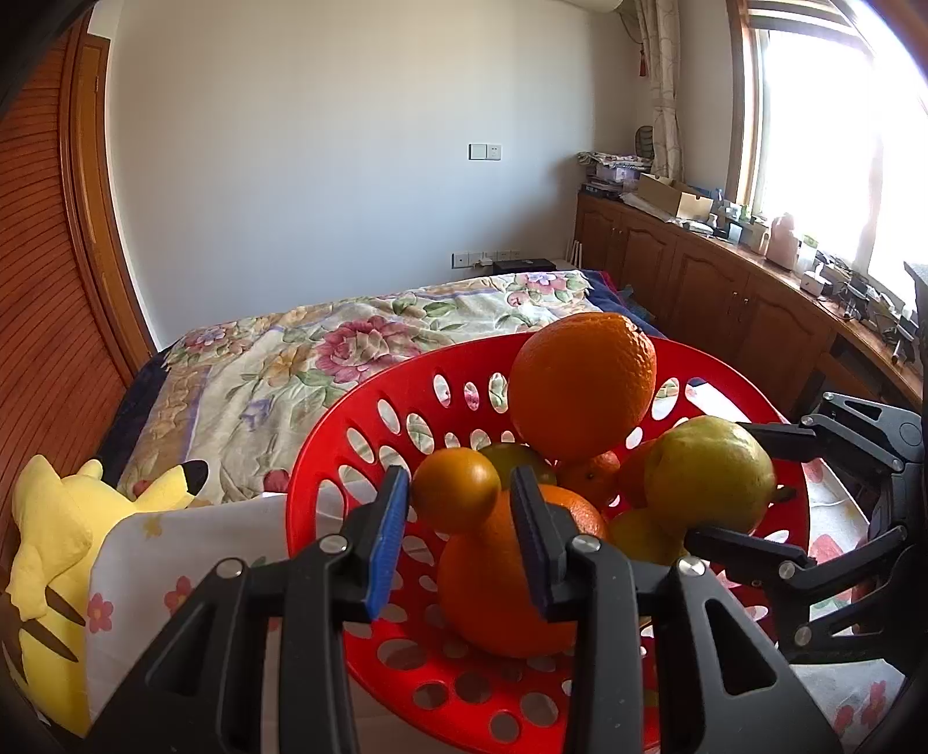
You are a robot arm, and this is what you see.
need width of the small orange
Use centimetres. Round it. 3cm
Give the depth of the red basket relative to the camera. Use centimetres. Round it. 17cm
Measure the straight-line distance from the red basket located at [360, 418] to the small orange located at [456, 490]. Use centimetres. Round it. 8cm
What depth would a depth sensor at the camera report for the small orange? Use centimetres. Round it. 11cm
